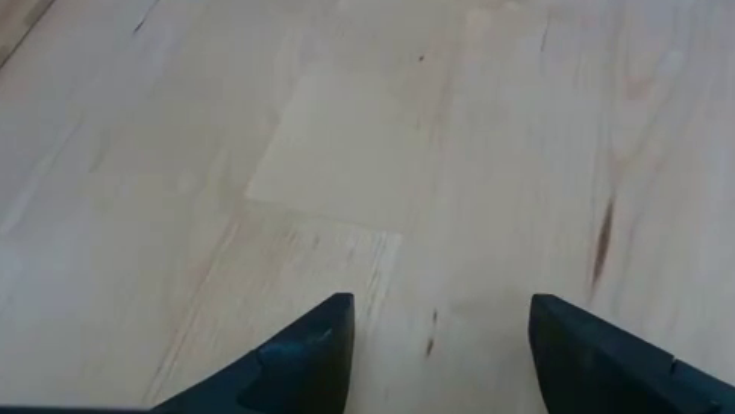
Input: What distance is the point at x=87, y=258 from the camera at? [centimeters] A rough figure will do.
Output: ~13 centimeters.
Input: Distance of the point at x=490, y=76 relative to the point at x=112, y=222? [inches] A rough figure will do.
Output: ~5 inches.
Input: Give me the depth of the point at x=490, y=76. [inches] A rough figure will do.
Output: ~6 inches.
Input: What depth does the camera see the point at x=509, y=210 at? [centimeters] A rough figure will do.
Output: ~13 centimeters.
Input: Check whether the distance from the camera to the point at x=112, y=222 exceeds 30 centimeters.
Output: Nope.
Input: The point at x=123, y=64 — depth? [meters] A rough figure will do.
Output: ~0.17 meters.
